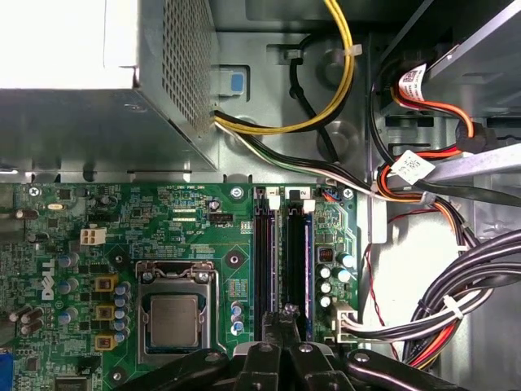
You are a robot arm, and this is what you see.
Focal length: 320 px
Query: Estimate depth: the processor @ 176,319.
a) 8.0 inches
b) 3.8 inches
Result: a
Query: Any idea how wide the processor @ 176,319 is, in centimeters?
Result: 3.0 centimeters
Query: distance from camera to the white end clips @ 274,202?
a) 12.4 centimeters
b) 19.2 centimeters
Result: b
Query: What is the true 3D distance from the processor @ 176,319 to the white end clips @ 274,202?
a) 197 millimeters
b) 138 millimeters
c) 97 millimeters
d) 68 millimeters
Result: c
